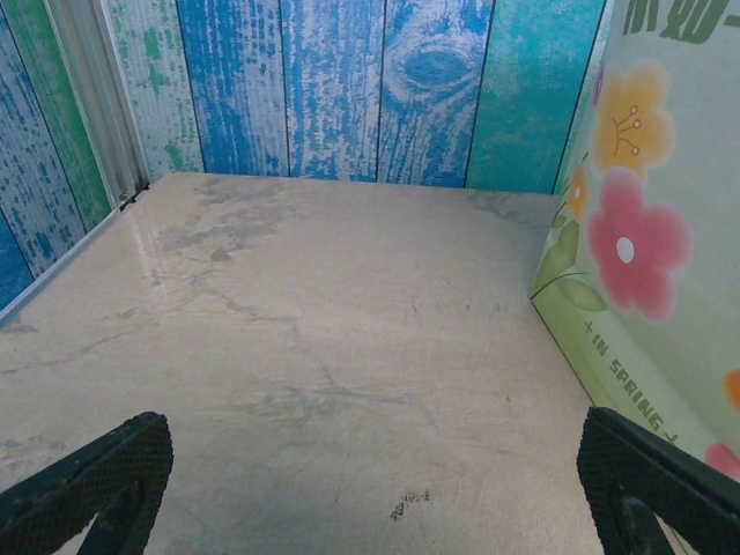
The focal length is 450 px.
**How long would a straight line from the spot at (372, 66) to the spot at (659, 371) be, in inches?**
14.1in.

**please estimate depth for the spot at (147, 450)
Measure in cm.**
8.7cm.

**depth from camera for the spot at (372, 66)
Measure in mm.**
428mm.

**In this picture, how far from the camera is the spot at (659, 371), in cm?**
19.4cm.

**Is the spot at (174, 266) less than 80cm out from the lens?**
Yes.

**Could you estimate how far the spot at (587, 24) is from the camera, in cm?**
39.7cm.

